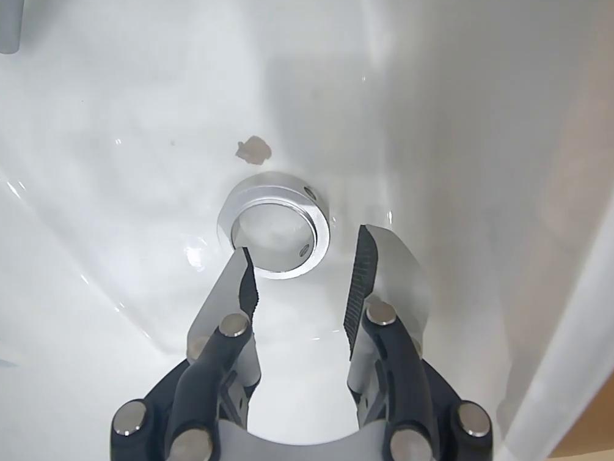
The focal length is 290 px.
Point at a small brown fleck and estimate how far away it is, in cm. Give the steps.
Position in the image: (255, 150)
Endpoints: (238, 141), (268, 158)
Span in the image = √((268 - 238)² + (158 - 141)²) = 34 px
Physical span ≈ 1.4 cm
Distance from the camera = focal length · physical span / span in the image = 290 · 1.4 / 34 = 11.9 cm
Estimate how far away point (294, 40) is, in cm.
10.2
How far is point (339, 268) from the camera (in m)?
0.164
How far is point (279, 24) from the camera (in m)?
0.099
